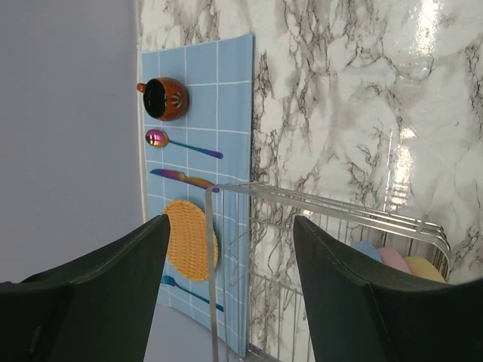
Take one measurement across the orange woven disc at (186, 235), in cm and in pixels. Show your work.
Physical size ~ 17.5 cm
Endpoints: (182, 200), (191, 279)
Size in pixels = sqrt((191 - 182)**2 + (279 - 200)**2) = 80 px
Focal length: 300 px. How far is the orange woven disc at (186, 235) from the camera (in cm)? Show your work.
Depth = focal length * physical size / size in pixels = 300 * 17.5 / 80 = 65.6 cm
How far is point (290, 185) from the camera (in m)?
0.477
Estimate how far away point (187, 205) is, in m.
0.609
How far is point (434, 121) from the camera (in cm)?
34.2
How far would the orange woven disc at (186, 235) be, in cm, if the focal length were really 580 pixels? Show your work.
Depth = focal length * physical size / size in pixels = 580 * 17.5 / 80 = 126.9 cm
